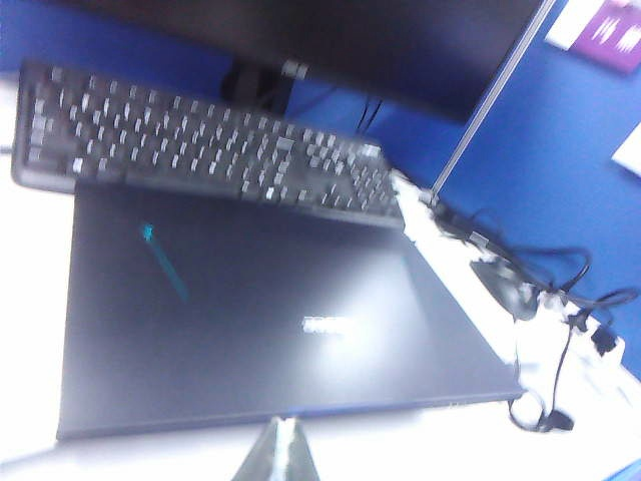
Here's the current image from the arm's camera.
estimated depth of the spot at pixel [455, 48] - 0.585 m
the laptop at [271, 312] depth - 0.341 m
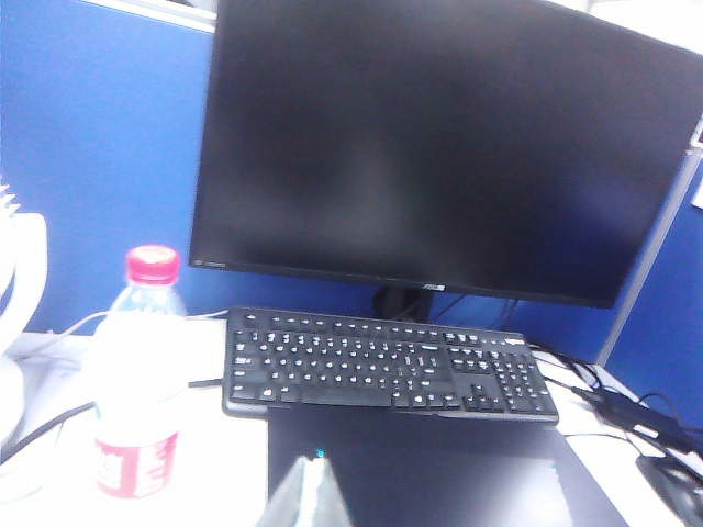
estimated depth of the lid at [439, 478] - 0.490 m
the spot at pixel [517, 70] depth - 0.552 m
